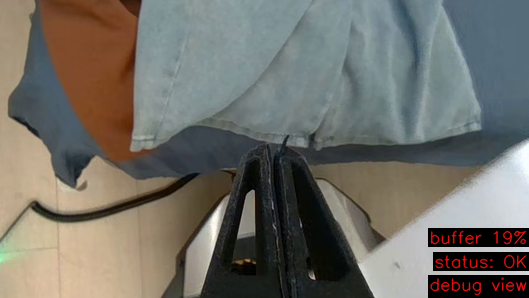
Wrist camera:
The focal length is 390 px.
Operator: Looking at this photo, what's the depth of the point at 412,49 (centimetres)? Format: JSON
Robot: {"result_cm": 58.4}
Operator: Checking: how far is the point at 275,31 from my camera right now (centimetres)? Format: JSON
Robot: {"result_cm": 49.3}
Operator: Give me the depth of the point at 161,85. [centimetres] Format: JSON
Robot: {"result_cm": 44.1}
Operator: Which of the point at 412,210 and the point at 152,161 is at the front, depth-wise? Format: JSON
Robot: {"result": "point at 152,161"}
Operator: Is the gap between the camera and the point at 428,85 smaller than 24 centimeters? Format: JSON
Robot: {"result": false}
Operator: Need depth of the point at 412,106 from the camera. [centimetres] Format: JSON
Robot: {"result_cm": 59.4}
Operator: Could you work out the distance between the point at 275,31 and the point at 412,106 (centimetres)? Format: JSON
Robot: {"result_cm": 24.2}
